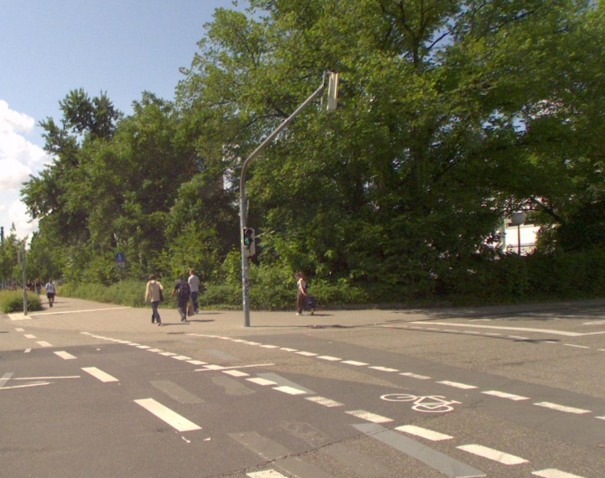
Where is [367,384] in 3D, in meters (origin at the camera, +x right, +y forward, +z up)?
(0.79, 7.95, -1.97)

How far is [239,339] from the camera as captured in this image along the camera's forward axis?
1349cm

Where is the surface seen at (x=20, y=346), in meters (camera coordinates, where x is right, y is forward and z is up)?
(-6.83, 12.16, -2.56)

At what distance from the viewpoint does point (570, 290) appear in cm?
2864

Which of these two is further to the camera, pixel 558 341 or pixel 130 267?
pixel 130 267

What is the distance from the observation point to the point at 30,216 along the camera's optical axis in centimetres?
4570

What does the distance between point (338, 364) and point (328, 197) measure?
64.3 ft

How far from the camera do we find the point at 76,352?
34.9ft

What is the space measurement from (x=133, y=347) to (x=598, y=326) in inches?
451

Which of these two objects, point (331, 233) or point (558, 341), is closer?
point (558, 341)

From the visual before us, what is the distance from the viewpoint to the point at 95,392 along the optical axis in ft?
22.1

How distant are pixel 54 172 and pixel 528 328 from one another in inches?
1860

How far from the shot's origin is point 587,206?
33.3 m

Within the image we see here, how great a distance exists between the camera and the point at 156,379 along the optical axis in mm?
7780

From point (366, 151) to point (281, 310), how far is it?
7.06m

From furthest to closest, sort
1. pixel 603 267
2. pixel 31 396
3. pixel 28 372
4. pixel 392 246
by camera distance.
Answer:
pixel 603 267
pixel 392 246
pixel 28 372
pixel 31 396

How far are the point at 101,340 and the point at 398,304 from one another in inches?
539

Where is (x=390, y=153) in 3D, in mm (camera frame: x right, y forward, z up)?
(3200, 24778, 3380)

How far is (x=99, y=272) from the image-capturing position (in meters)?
36.9

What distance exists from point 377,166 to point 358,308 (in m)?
5.99

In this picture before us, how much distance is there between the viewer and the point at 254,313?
22.4m

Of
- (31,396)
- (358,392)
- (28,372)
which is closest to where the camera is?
(31,396)
